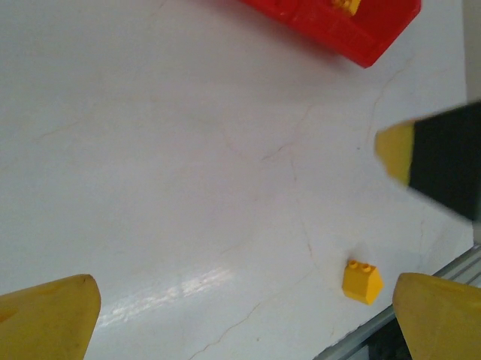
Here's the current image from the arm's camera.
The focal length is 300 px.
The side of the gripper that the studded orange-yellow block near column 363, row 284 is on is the right.
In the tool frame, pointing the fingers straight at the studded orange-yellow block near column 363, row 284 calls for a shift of 12.8 centimeters right and 16.6 centimeters down.
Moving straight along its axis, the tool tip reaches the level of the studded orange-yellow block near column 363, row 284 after 16.6 centimeters.
